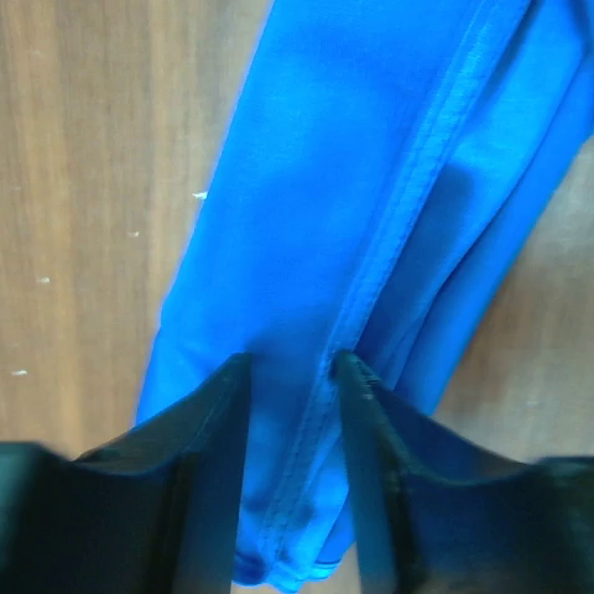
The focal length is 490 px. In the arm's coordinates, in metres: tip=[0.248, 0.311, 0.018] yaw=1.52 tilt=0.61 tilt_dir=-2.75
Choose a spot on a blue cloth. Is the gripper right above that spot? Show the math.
Blue cloth: at (407, 133)
Spot straight below the gripper: (293, 363)
Error right in the picture: about 0.030 m
Error up in the picture: about 0.067 m
Picture right, in the arm's axes = (cos(yaw), sin(yaw)) = (cos(1.52), sin(1.52)) = (0.051, 0.999)
Picture up, in the arm's axes = (-sin(yaw), cos(yaw)) = (-0.999, 0.051)
Move = error right * picture right + error up * picture up = 0.030 * (0.051, 0.999) + 0.067 * (-0.999, 0.051) = (-0.065, 0.033) m
Goal = tip + move = (0.248, 0.311) + (-0.065, 0.033) = (0.183, 0.344) m
Length of the move = sqrt((-0.065)^2 + 0.033^2) = 0.073 m
Lined up (within 0.02 m)? 0.073 >= 0.02, so no
